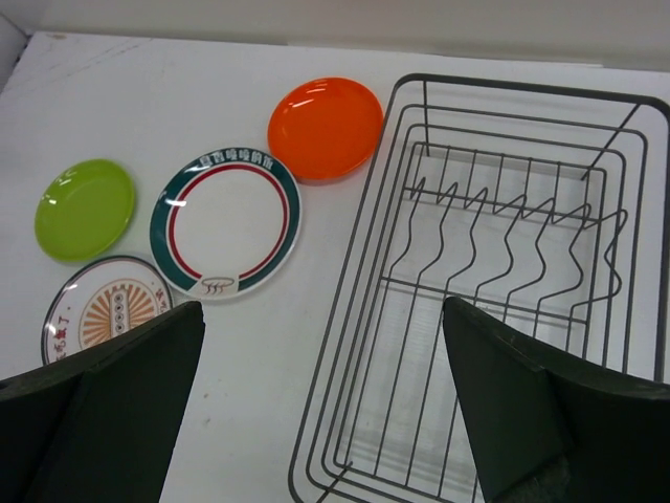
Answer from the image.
- Would the rack at (x=515, y=198) have to move leftward in the picture to reach its centre?
- yes
- Dragging the rack at (x=515, y=198) to the left in the image: away from the centre or toward the centre?
- toward the centre
